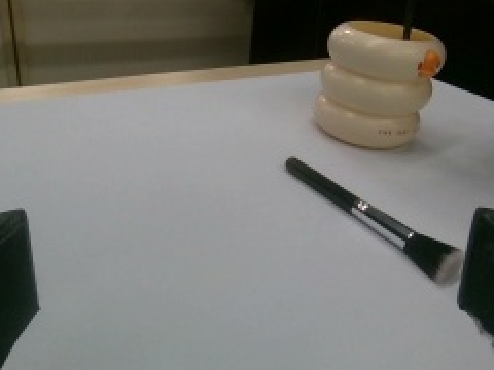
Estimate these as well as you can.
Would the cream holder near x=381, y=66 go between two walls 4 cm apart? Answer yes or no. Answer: no
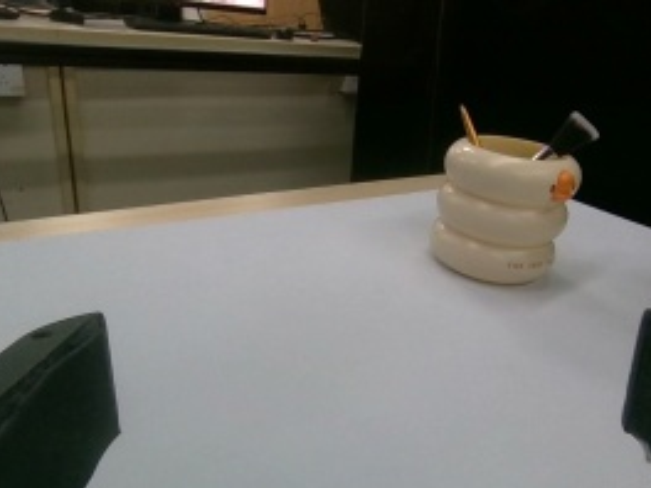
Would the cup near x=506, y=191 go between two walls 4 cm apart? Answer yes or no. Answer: no
